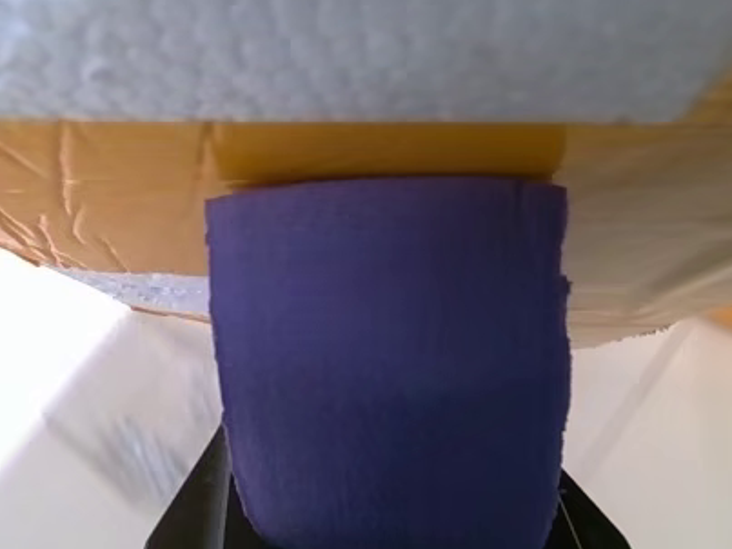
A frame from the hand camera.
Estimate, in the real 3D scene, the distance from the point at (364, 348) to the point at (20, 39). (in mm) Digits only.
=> 32
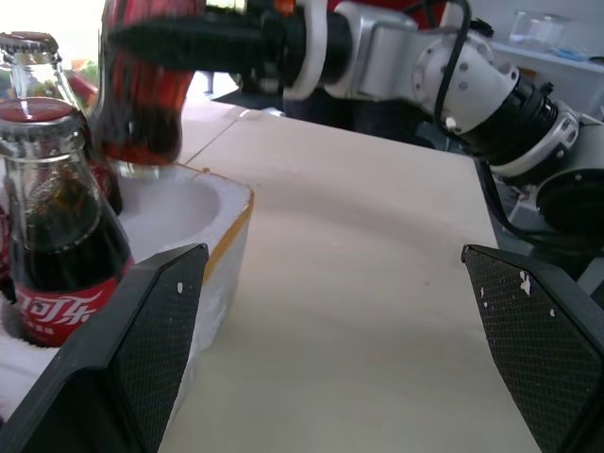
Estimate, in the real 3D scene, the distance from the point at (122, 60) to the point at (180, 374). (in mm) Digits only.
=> 169
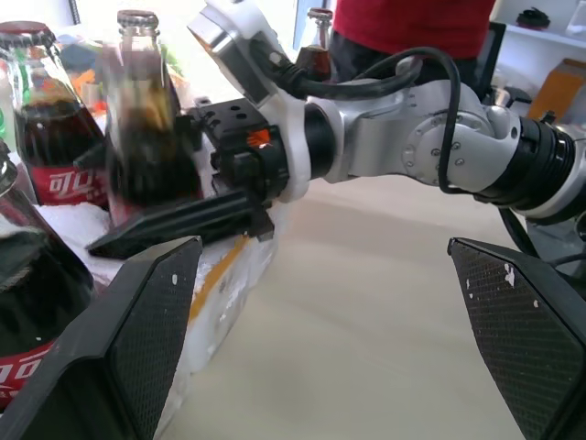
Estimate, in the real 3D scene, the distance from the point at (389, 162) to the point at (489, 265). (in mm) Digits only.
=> 148
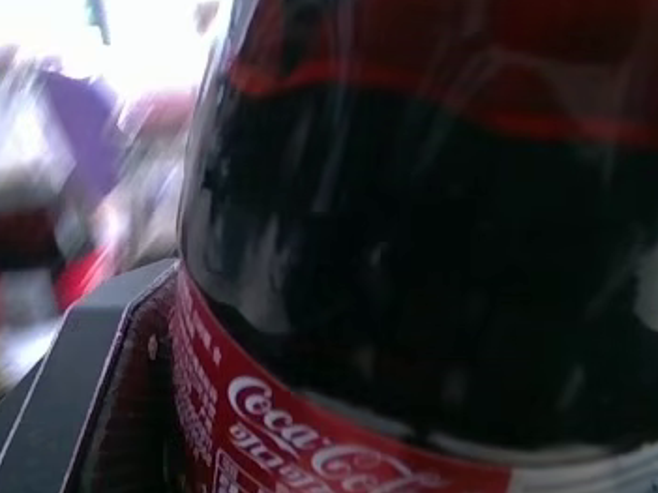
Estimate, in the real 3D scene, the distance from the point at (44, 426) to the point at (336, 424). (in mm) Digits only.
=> 25
